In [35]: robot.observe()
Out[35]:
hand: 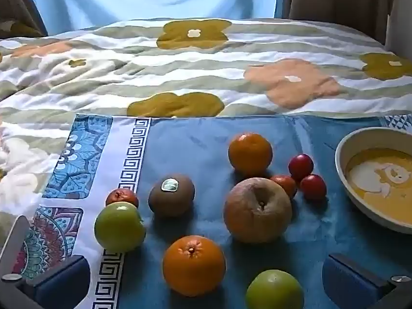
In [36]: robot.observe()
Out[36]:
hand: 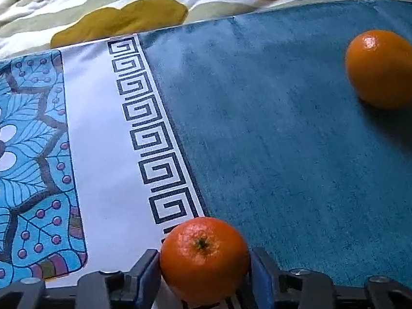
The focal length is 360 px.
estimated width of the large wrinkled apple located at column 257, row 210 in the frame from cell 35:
7.2cm
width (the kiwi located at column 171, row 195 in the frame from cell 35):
5.6cm
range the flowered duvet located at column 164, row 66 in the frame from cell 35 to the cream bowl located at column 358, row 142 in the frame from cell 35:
78.6cm
